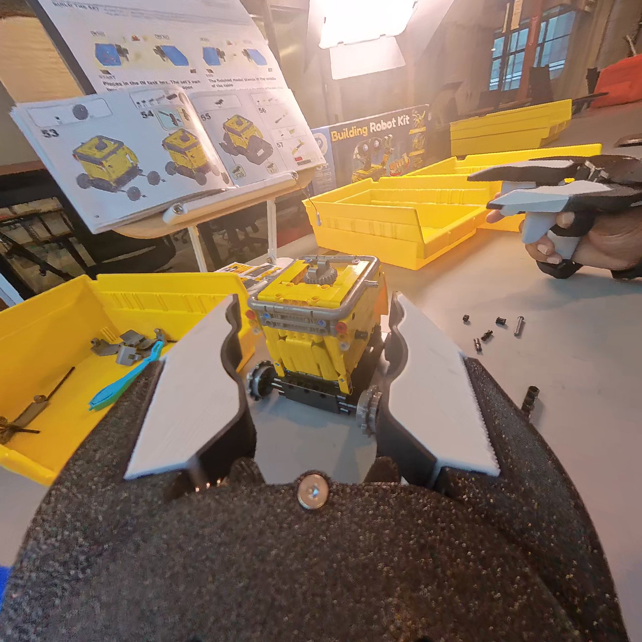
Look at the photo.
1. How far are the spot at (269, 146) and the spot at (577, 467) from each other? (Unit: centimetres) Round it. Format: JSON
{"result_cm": 50}
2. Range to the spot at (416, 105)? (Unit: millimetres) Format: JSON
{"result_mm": 657}
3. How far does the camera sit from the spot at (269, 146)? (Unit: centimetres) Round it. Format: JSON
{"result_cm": 41}
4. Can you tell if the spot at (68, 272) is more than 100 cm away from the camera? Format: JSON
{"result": true}
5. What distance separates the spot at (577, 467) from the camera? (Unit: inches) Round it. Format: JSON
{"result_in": 7}
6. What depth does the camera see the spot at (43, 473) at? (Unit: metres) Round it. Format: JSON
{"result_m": 0.15}
